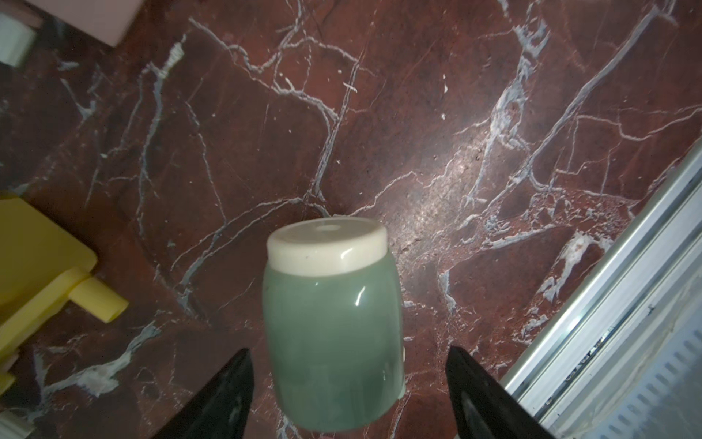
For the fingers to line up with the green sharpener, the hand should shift 0.7 centimetres left.
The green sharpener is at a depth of 8.2 centimetres.
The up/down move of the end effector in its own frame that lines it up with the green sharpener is 2.2 centimetres up.
